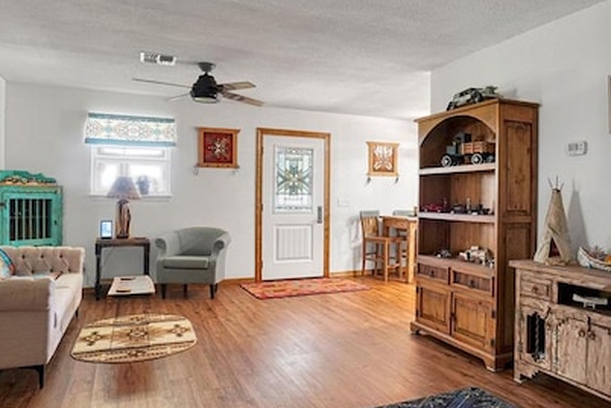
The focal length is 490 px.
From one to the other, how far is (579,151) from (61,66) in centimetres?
515

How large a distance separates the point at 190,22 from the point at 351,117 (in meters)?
4.29

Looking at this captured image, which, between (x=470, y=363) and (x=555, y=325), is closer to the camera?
(x=555, y=325)

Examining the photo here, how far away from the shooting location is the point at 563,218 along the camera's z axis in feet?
10.6

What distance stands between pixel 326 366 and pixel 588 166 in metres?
2.42

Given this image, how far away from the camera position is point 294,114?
753 cm

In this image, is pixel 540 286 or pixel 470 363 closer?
pixel 540 286

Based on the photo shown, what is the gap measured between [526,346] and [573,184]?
1211 mm

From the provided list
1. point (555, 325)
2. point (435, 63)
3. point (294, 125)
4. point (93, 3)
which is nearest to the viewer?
point (555, 325)

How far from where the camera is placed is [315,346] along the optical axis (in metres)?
4.21

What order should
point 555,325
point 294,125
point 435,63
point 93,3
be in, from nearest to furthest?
point 555,325
point 93,3
point 435,63
point 294,125

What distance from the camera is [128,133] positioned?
269 inches

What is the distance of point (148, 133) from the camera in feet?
22.6

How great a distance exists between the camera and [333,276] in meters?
7.74

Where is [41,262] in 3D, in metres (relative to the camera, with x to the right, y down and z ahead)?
(-2.54, 0.57, 5.20)

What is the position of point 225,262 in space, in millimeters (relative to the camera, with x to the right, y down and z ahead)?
(-1105, 840, 7225)

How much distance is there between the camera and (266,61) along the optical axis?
492 centimetres

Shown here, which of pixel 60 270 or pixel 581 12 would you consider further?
pixel 60 270

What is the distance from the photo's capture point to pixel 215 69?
5.28m

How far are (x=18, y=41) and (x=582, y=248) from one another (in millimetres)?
4963

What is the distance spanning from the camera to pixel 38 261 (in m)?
5.18

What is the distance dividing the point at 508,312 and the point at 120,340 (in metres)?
3.30

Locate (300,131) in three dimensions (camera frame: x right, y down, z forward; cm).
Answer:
(-5, -111, 753)
